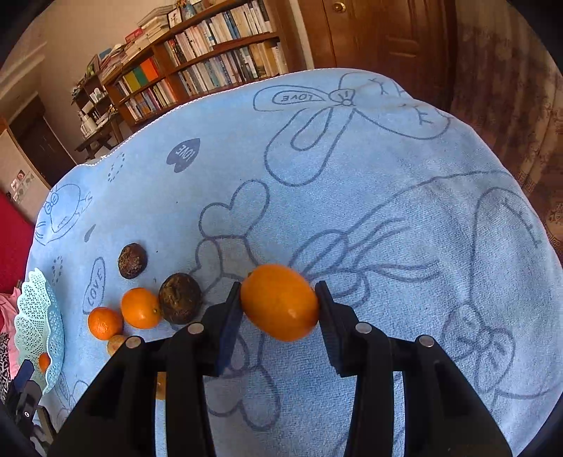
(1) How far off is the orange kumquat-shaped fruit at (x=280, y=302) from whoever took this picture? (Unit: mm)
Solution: 96 mm
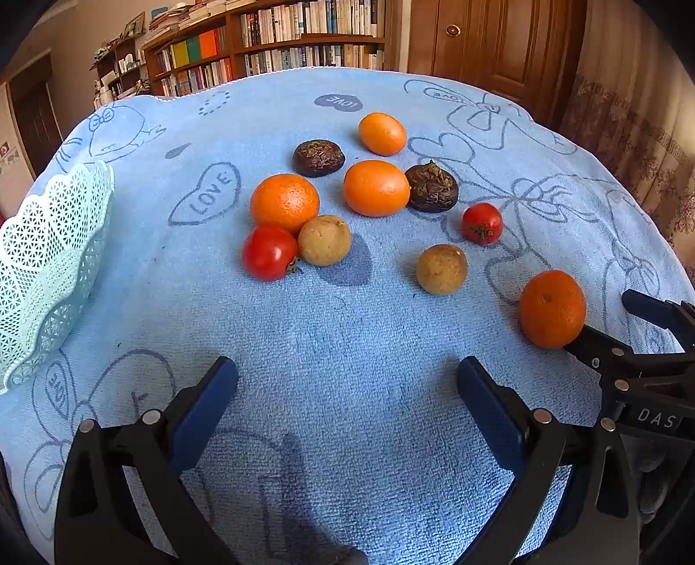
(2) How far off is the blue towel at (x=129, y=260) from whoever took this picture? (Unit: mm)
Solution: 144 mm
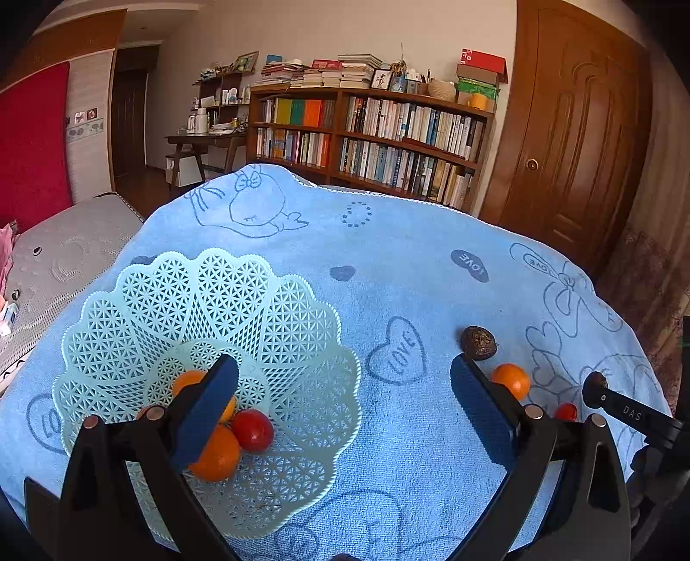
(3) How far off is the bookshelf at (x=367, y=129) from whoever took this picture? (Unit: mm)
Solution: 1309 mm
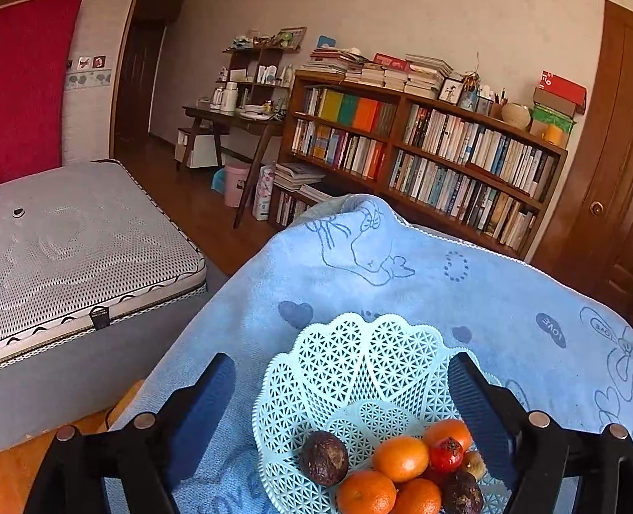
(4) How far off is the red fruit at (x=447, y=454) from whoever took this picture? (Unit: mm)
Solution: 173 mm
